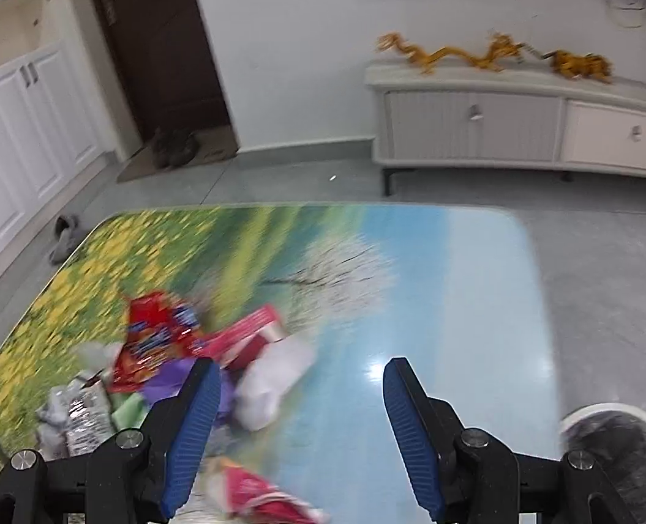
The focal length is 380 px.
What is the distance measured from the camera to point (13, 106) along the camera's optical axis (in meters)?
1.325

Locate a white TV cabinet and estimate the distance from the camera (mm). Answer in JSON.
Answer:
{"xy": [553, 127], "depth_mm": 984}

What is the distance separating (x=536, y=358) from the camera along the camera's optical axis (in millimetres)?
241

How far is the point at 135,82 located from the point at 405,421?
2.541 metres

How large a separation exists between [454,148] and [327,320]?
3.248 ft

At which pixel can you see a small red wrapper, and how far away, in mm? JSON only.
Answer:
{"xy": [269, 509], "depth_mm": 168}

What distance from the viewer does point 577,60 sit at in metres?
0.935

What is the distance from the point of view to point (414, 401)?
0.296ft

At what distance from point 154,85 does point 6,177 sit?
1.074m

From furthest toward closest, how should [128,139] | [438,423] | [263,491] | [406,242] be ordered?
[128,139] > [406,242] > [263,491] > [438,423]

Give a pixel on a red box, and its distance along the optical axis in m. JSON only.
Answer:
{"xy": [247, 335], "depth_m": 0.266}

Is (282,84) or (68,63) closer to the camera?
(282,84)

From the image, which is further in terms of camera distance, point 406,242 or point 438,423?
point 406,242

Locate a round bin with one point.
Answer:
(627, 463)

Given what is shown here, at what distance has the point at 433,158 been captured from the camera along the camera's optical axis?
114.2 cm

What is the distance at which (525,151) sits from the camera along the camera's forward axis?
1064 millimetres

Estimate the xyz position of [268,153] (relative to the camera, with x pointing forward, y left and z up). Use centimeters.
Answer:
(155.8, 22.9, 46.4)

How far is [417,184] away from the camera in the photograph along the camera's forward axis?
129.3 centimetres

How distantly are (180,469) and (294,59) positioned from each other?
1446mm

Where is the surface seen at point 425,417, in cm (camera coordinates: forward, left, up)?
(8.3, -2.5, -3.7)

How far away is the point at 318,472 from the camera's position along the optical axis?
0.209 meters
